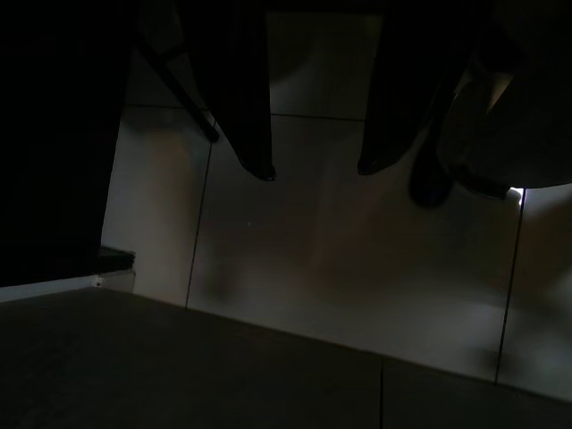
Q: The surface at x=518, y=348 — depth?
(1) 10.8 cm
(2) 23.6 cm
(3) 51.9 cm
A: 3
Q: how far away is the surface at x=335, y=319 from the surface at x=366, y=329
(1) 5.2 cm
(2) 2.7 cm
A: 1
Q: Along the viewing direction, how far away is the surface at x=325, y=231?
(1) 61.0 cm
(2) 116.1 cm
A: 1
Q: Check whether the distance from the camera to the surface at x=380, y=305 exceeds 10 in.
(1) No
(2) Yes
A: 2
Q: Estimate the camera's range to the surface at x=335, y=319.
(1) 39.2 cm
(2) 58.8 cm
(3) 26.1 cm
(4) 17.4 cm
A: 2
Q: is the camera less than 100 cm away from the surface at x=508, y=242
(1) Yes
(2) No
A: 1
